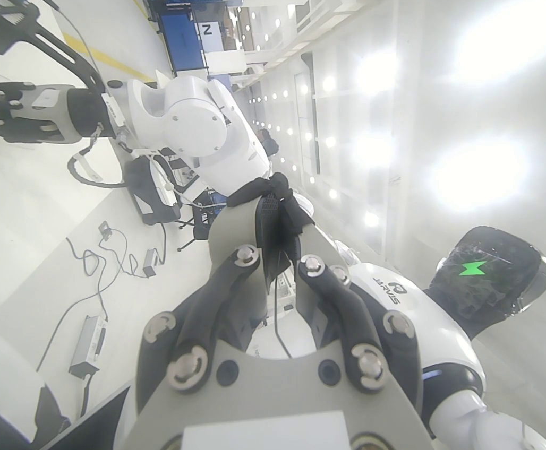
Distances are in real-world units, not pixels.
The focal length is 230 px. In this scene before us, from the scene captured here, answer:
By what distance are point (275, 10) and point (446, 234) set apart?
6762 millimetres

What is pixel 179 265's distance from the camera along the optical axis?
11.241ft

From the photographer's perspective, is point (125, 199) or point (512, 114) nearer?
point (125, 199)

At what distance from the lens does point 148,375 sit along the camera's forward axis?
0.07 metres

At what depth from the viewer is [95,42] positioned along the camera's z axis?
2290 millimetres

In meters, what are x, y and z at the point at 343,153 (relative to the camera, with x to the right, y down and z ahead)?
(1.818, -1.864, 5.802)

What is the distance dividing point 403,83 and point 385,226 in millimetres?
2894

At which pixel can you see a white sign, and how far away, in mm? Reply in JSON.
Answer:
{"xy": [206, 31], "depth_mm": 5315}

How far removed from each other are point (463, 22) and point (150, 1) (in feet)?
18.98

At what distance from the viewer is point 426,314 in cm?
44.7

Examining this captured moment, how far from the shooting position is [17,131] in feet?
0.83

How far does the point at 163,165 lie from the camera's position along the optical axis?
95.97 inches

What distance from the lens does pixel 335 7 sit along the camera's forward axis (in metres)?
4.65

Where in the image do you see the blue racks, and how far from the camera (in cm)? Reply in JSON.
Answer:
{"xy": [187, 39], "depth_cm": 529.9}

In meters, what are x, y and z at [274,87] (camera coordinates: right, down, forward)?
(0.066, -4.435, 7.191)

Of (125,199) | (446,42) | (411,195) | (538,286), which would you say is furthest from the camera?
(411,195)

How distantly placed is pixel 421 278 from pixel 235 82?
6.99 m

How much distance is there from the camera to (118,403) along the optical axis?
0.55 m

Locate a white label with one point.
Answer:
[259,448]

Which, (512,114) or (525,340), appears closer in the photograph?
(512,114)
